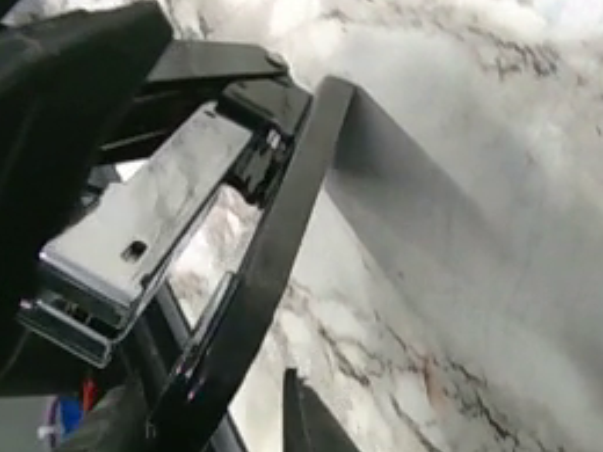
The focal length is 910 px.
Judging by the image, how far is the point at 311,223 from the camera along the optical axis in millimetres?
281

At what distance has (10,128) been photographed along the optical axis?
14.8 centimetres

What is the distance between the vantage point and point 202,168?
0.189 m

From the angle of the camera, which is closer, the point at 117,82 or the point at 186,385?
the point at 186,385

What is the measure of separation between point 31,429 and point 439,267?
17.13 inches

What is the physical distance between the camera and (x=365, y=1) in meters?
0.259

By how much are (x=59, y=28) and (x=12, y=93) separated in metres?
0.016

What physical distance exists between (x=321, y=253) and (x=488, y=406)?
0.274 feet

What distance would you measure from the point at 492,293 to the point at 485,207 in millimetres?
20

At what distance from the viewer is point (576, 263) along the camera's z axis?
0.187 meters

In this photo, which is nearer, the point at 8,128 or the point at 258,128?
the point at 8,128

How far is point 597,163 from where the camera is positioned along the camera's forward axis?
0.184m

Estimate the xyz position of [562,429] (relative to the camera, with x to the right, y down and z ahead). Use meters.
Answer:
(0.054, 0.042, 0.189)

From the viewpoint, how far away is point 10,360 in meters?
0.164

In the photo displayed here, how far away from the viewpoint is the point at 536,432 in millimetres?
195

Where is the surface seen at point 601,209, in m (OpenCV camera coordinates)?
(0.059, -0.003, 0.182)

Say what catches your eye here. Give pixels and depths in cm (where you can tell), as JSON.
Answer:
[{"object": "stapler", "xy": [265, 232]}, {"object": "silver metal channel", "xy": [147, 228], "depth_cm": 16.3}]

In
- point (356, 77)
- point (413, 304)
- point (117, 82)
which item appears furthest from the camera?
point (356, 77)
